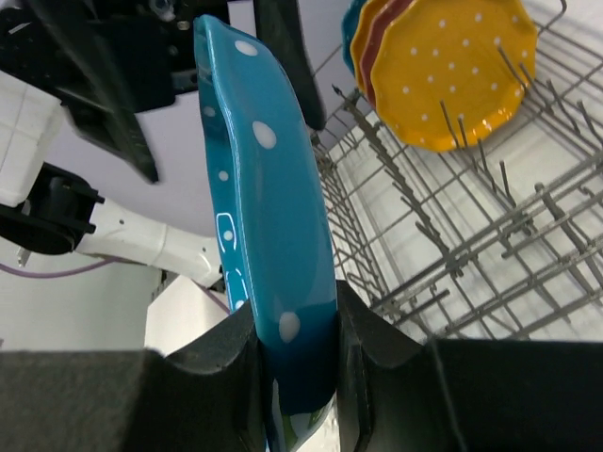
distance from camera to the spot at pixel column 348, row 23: 50.8 centimetres
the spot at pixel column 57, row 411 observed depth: 3.0 centimetres
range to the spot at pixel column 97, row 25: 18.3 centimetres
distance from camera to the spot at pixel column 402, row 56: 43.8 centimetres
